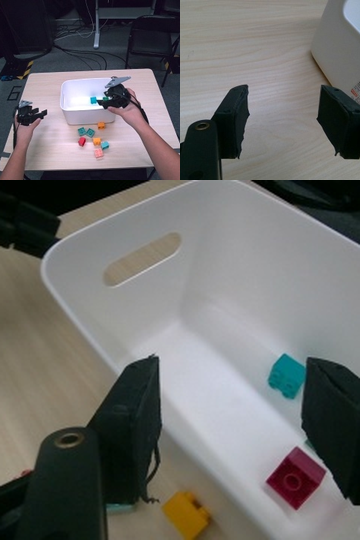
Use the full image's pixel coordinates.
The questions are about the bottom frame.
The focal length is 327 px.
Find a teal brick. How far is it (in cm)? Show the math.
Pixel: (287, 377)
Edges: (279, 392), (295, 360)
Size in the image = √((295 − 279)² + (392 − 360)²) = 36 px
Physical size ≈ 3.5 cm
Depth = focal length × physical size / size in the image = 327 × 3.5 / 36 = 31.8 cm
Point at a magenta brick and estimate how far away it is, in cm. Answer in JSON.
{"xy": [294, 478], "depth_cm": 26.0}
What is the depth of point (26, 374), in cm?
33.4
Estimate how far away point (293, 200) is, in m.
1.662
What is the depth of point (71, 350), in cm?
35.3
